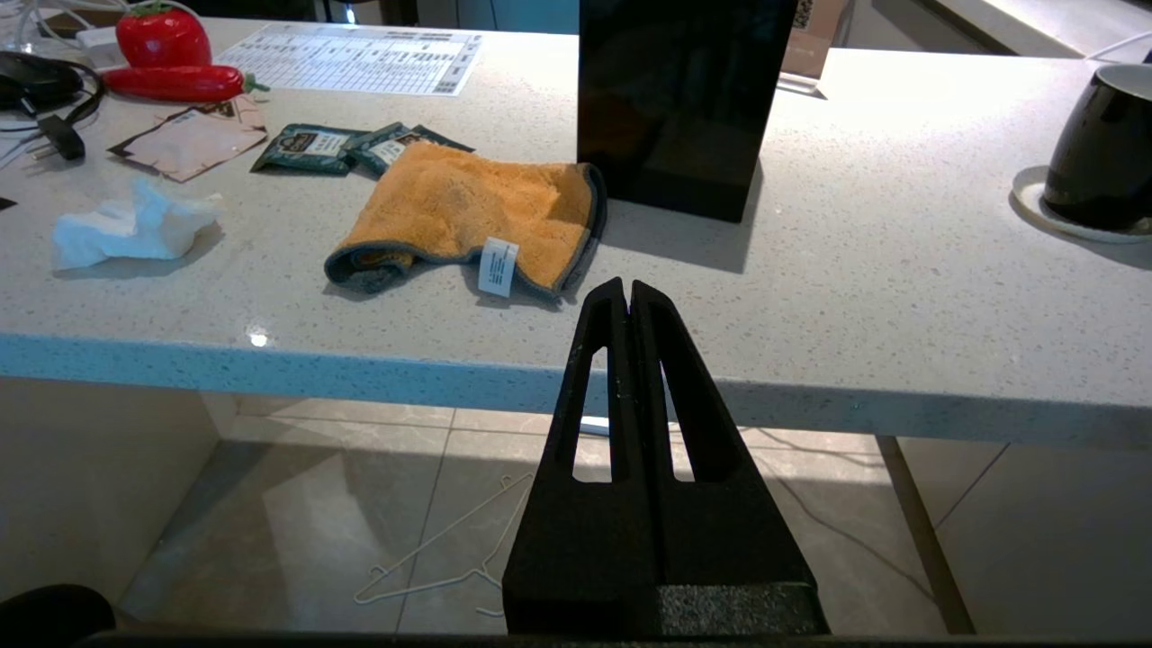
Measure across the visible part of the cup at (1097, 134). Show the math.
Real span ≈ 11.4 cm
Edge pixels: (1097, 70), (1097, 228)
Apparent span = 228 − 70 = 158 px
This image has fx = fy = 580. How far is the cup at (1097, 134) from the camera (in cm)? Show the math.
Depth = focal length × real span ÷ apparent span = 580 × 11.4 ÷ 158 = 41.8 cm
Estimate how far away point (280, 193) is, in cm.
46.3
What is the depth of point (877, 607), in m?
1.064
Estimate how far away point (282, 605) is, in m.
1.035
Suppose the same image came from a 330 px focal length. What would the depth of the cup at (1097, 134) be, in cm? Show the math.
Depth = focal length × real span ÷ apparent span = 330 × 11.4 ÷ 158 = 23.8 cm
